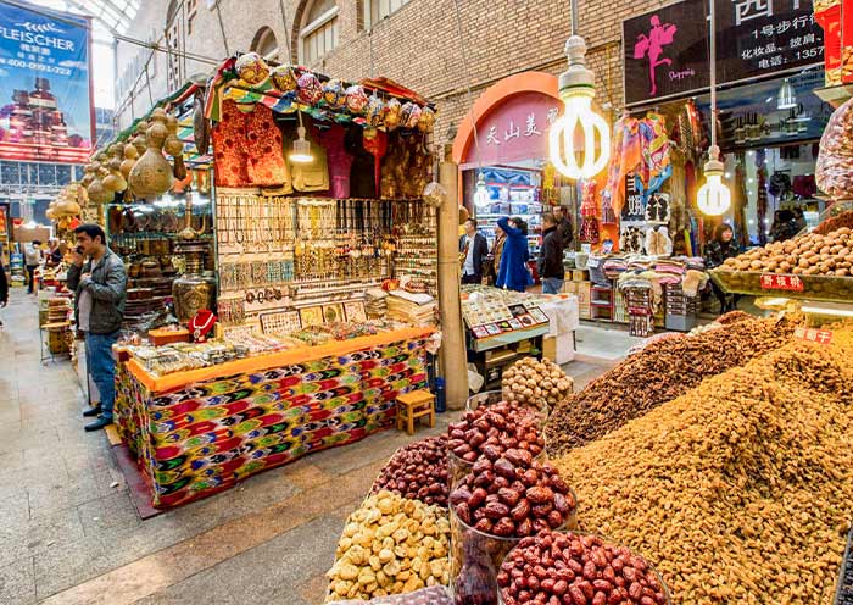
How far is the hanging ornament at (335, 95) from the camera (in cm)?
390.6
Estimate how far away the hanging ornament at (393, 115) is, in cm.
434.4
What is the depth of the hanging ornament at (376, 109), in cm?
424.2
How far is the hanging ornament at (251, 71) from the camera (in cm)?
336.7
